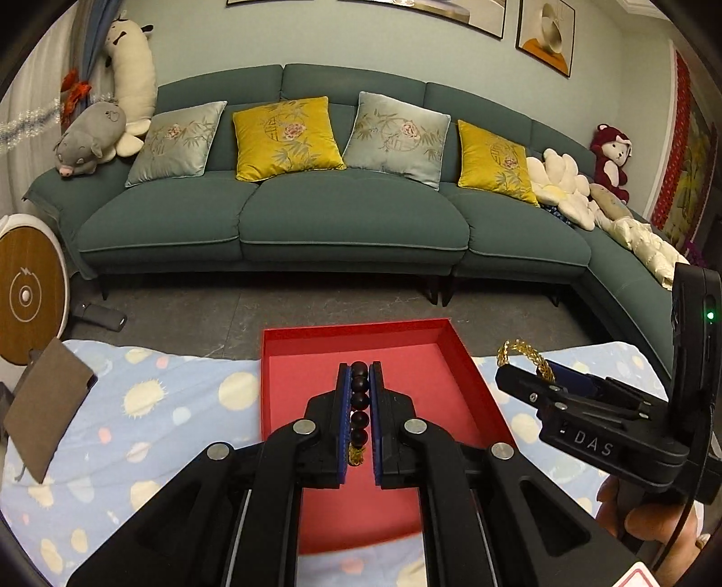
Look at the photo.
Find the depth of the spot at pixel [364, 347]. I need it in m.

0.358m

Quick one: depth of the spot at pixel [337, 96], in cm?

103.1cm

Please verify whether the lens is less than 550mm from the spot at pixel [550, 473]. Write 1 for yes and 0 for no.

1

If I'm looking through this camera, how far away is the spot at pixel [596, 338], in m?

1.046m

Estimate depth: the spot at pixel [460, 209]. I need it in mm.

903mm

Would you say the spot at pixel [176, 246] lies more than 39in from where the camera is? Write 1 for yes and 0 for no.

0

